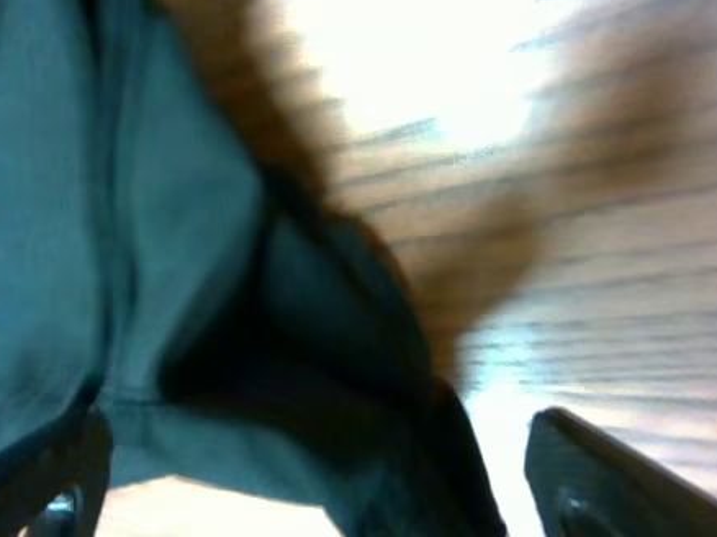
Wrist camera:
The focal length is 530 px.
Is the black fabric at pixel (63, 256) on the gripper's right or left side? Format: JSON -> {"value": "left"}
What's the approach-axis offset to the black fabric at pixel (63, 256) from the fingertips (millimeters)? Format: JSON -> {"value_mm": 81}
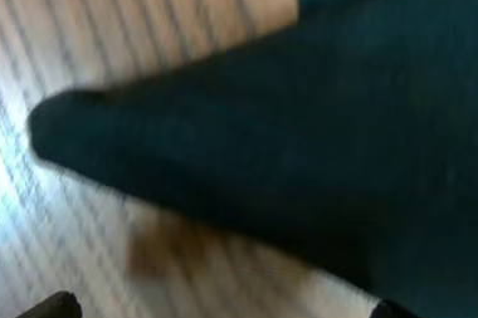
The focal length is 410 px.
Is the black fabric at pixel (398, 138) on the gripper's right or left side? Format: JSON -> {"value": "right"}
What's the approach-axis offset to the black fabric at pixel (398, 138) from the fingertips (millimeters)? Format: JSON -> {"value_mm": 29}
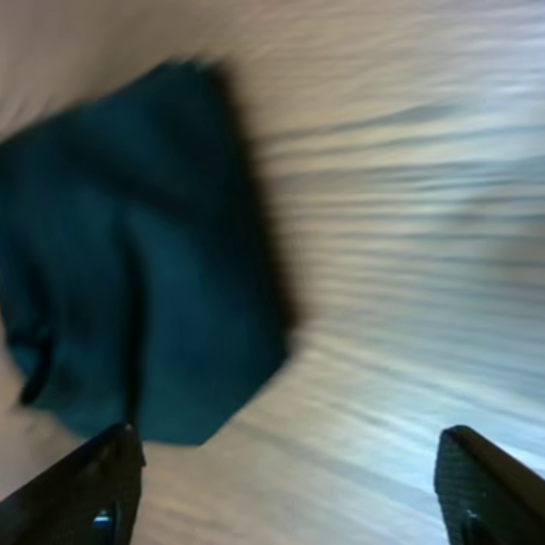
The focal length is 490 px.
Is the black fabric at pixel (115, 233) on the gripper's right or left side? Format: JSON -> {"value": "left"}
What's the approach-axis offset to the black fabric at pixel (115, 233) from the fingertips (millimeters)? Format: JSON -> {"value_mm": 157}
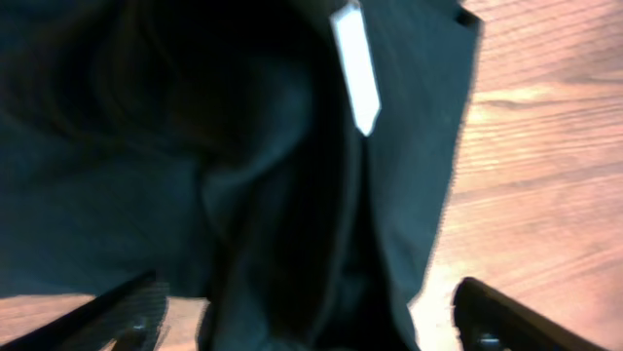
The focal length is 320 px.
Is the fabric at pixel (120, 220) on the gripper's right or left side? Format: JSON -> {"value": "left"}
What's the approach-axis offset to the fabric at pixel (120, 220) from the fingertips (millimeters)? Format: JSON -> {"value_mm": 87}
